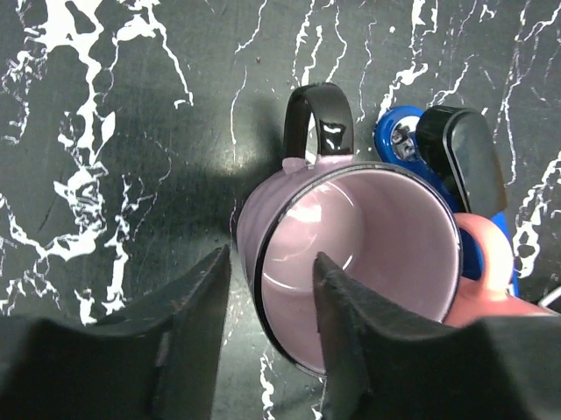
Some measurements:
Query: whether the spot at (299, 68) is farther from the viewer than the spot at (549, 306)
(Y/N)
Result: N
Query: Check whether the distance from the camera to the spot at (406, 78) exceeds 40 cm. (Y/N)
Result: N
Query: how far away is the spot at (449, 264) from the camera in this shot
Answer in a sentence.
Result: Measured from the camera, the spot at (449, 264) is 14.4 cm away.
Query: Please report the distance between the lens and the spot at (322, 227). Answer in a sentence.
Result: The range from the camera to the spot at (322, 227) is 21.7 cm.
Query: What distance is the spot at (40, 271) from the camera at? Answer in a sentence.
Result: The spot at (40, 271) has a depth from the camera of 18.8 cm.
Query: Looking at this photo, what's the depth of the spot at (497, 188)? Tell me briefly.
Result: The scene depth at the spot at (497, 188) is 17.9 cm.
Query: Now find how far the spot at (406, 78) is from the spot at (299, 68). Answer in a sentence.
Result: Going straight from the spot at (299, 68) to the spot at (406, 78) covers 7.1 cm.
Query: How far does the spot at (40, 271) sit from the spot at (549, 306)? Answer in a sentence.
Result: From the spot at (549, 306) to the spot at (40, 271) it is 36.0 cm.
